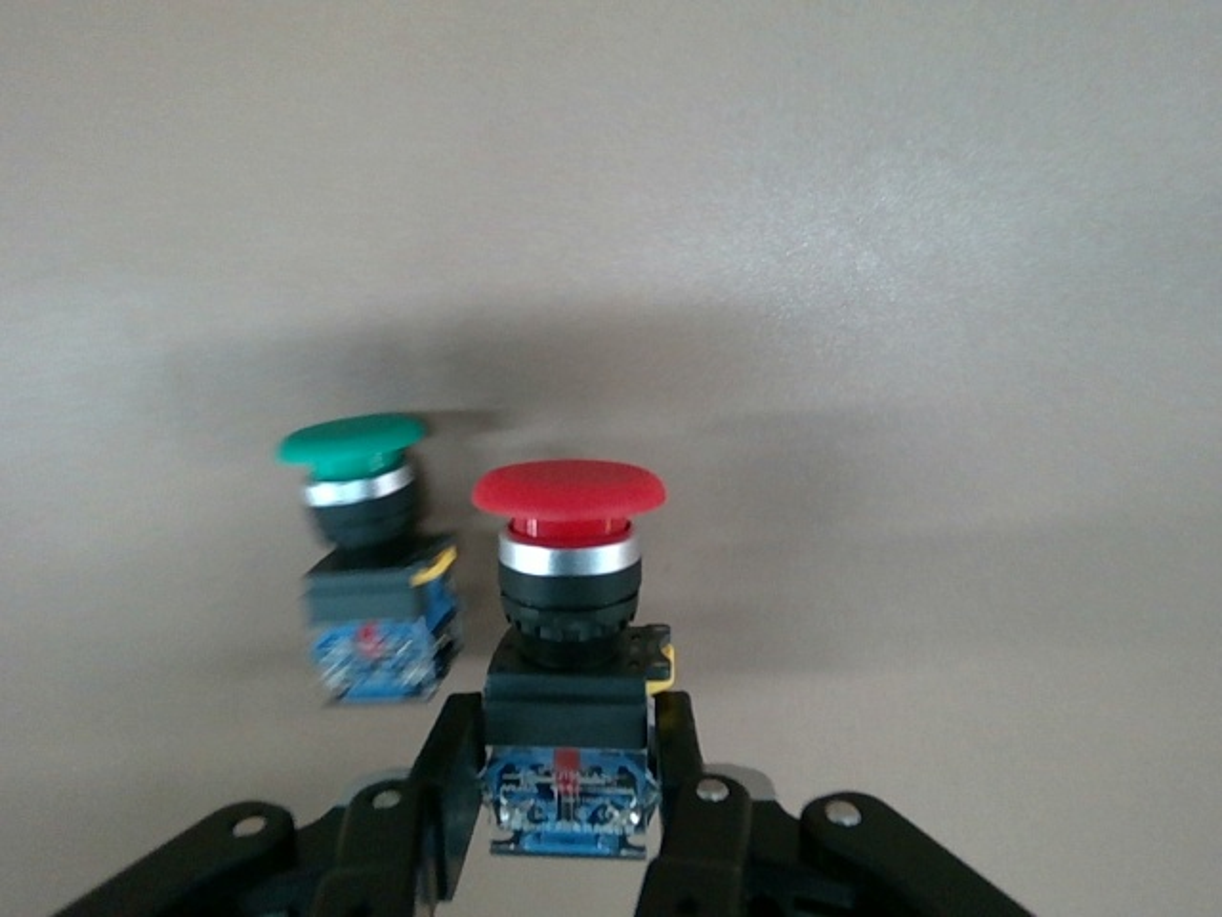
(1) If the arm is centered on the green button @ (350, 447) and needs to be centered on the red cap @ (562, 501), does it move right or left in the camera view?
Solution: right
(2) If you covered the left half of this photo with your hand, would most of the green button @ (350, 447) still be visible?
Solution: no
